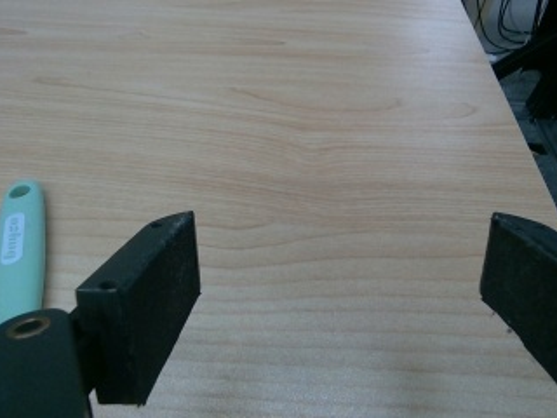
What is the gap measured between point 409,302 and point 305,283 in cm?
3.9

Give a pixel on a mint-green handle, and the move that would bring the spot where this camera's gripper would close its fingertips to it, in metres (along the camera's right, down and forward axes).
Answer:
[16,251], offset (-0.113, 0.009, 0.035)

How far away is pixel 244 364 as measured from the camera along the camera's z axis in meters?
0.124

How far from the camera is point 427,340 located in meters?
0.127

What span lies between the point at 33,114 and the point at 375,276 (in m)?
0.195

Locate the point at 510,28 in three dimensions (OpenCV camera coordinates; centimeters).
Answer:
(103.0, -80.0, 159.2)

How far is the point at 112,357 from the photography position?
67 millimetres

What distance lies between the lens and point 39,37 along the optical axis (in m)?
0.264

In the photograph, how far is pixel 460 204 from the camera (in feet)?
0.543

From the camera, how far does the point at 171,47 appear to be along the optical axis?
0.832 ft

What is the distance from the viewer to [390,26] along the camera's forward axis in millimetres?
273

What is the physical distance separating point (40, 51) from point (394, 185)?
0.237 m

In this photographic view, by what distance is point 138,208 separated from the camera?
0.167 m

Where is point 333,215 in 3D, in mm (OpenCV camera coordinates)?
(24, 3, 163)

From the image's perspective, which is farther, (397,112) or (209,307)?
(397,112)

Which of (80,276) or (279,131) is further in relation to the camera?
(279,131)

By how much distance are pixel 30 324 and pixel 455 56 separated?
0.896 ft

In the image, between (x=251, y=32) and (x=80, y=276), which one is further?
(x=251, y=32)
